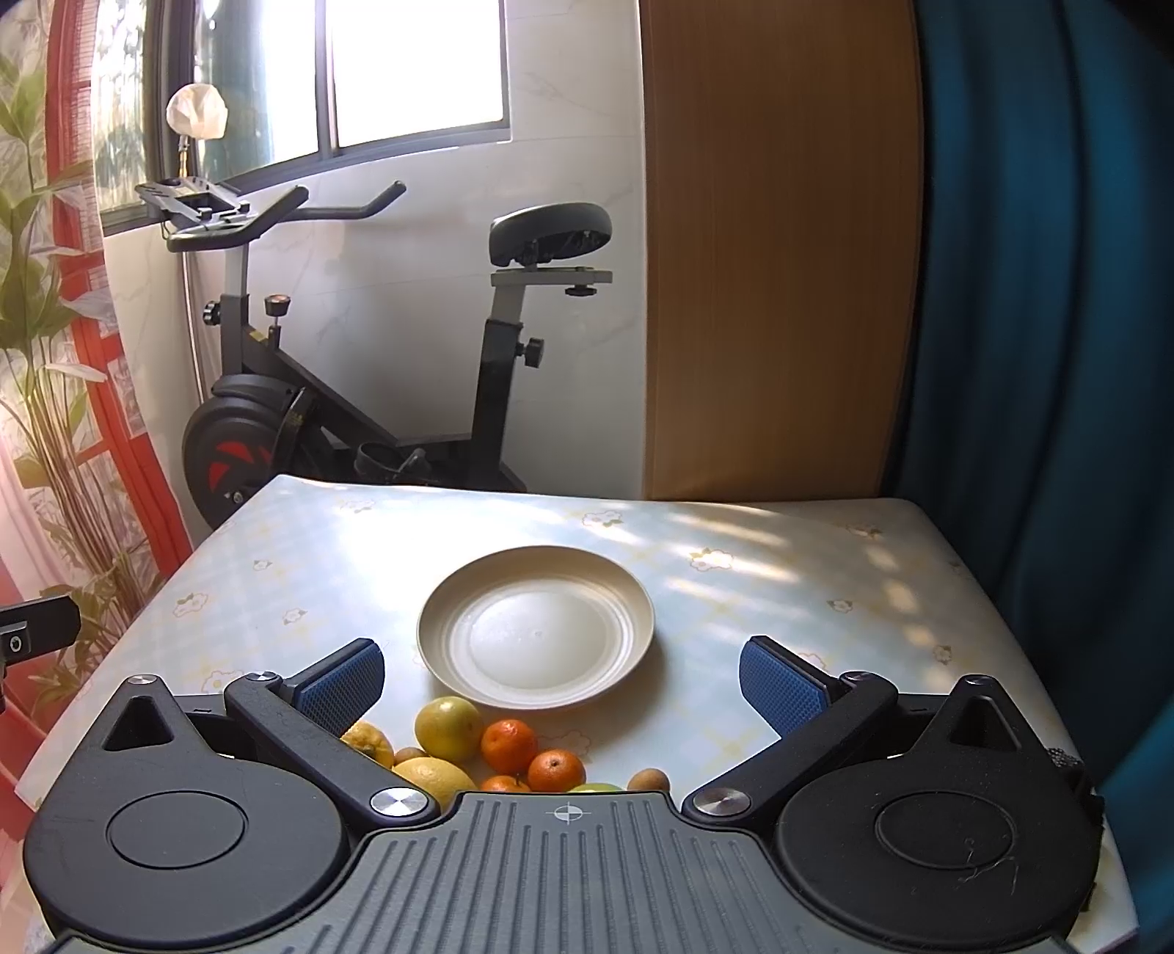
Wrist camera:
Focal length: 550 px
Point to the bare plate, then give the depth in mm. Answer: <440, 616>, 466 mm
